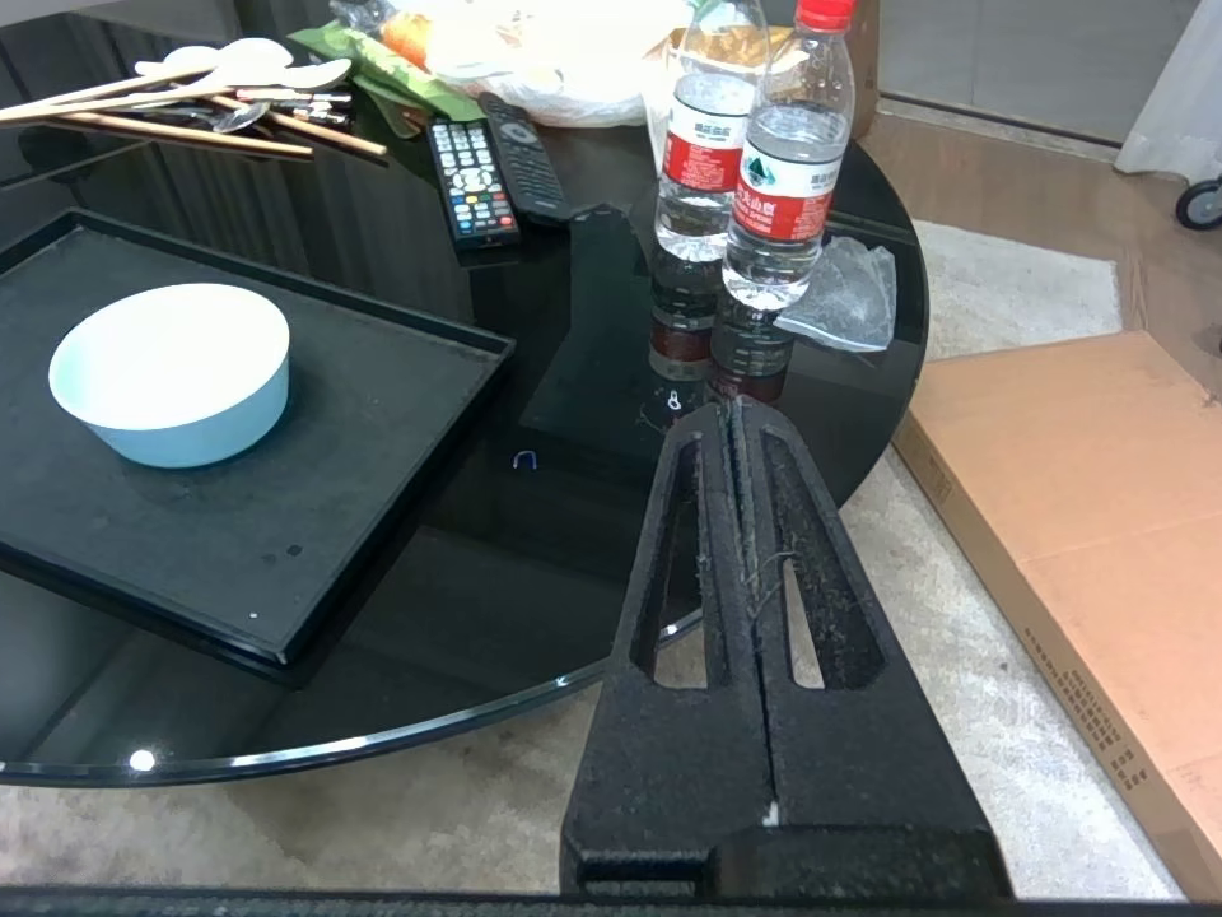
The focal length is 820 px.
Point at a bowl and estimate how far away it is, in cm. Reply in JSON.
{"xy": [171, 361], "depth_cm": 49.1}
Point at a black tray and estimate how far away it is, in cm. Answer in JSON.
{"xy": [228, 545], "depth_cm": 42.0}
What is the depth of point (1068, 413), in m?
1.103
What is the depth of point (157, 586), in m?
0.401
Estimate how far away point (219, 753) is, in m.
0.353
